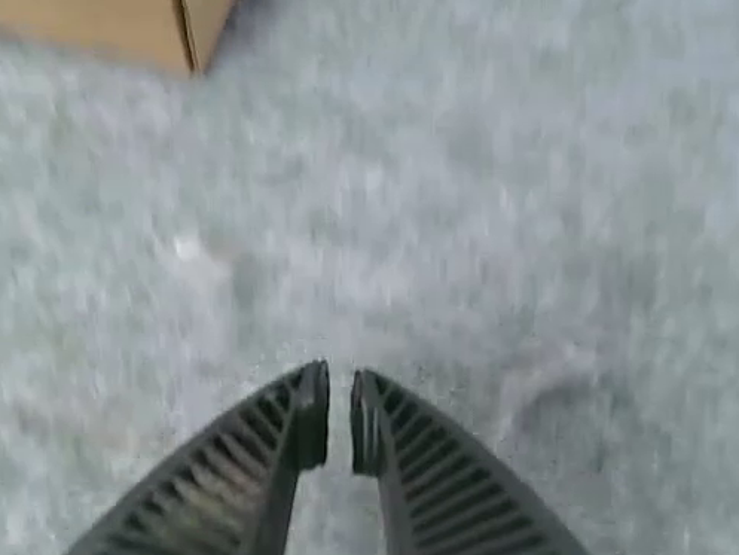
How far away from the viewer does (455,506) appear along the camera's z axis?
9.3cm

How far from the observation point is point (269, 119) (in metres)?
0.206

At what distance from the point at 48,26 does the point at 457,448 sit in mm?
178

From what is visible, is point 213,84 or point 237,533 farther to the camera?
point 213,84

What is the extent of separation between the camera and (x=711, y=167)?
205mm

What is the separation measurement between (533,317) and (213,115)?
0.113m

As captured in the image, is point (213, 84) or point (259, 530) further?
point (213, 84)

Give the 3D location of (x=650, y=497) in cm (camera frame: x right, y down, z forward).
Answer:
(6.9, 5.4, 16.5)

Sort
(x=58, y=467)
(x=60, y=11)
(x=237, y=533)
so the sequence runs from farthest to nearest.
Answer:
(x=60, y=11)
(x=58, y=467)
(x=237, y=533)

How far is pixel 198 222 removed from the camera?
19.1cm

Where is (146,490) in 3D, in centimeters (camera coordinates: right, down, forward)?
(-3.0, 2.9, 9.4)

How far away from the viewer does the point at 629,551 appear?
0.523 feet

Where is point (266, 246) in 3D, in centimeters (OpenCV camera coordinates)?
(-2.9, -0.9, 18.9)

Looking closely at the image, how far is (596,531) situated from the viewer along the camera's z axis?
6.34 inches

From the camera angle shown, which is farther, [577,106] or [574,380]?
[577,106]

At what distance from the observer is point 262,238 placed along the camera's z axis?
0.190 meters

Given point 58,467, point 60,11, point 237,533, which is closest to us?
point 237,533

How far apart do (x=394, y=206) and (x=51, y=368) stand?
101 millimetres

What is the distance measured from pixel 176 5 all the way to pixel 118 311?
0.086m

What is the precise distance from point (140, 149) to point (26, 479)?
9.5 centimetres

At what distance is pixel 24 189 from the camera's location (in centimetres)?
19.4

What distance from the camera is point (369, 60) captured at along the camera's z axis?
218mm
